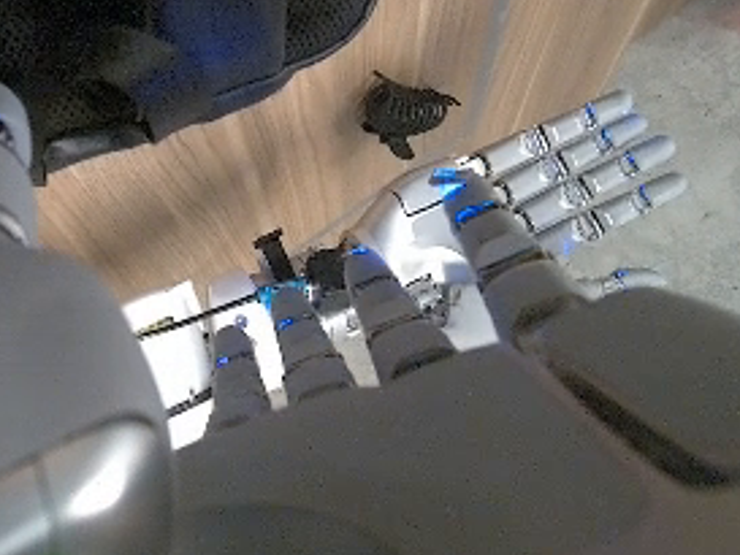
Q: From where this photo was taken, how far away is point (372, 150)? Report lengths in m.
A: Around 0.604 metres.
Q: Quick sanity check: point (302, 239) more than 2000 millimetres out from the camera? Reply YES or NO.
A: NO
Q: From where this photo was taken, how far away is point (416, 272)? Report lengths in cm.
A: I'd estimate 40.3 centimetres.
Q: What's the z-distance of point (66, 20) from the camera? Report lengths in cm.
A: The depth is 18.0 centimetres.
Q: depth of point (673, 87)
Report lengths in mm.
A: Point (673, 87) sits about 1016 millimetres away.
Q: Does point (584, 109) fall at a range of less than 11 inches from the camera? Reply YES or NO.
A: NO
